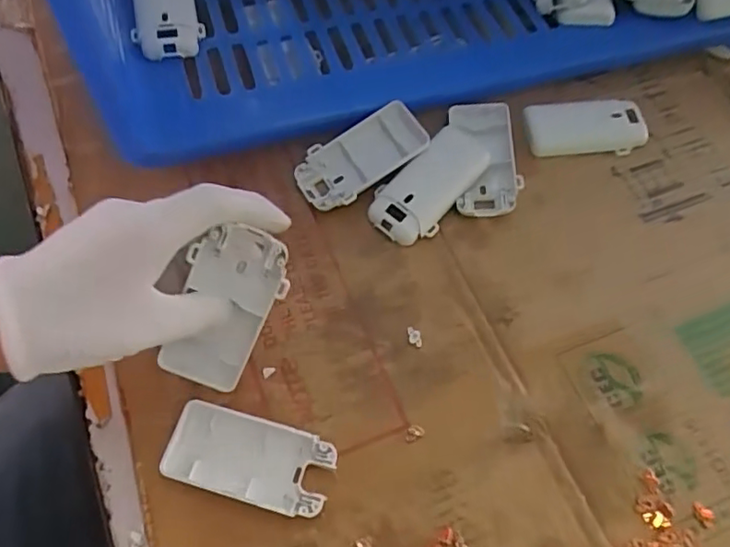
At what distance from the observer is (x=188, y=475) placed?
0.331 m

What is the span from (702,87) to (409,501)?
416 mm

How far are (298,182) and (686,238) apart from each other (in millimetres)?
280

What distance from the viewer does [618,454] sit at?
347mm

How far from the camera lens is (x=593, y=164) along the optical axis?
0.450 metres

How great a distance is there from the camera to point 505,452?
0.349 meters

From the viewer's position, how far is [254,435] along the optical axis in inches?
13.78

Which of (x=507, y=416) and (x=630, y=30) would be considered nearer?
(x=507, y=416)

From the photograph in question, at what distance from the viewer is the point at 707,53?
504 mm

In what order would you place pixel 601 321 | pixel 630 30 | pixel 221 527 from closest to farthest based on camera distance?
1. pixel 221 527
2. pixel 601 321
3. pixel 630 30

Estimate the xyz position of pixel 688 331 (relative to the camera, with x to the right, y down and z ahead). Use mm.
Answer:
(210, 38, 383)

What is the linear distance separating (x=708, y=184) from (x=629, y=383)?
18.4 centimetres

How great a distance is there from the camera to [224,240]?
0.304 metres

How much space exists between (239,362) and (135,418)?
84mm

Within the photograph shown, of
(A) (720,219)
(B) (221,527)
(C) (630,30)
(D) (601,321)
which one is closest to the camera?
(B) (221,527)

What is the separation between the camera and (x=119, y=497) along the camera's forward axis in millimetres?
344

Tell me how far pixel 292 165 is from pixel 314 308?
11.1 centimetres

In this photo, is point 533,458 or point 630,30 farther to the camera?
point 630,30

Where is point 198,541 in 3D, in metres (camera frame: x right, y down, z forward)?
(-0.093, 0.150, 0.331)

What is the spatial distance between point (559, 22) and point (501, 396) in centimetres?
30.2

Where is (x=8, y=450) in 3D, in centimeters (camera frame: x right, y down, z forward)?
(-27.2, 13.5, 45.2)

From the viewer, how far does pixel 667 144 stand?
46.0cm

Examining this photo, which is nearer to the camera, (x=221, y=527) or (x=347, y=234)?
(x=221, y=527)
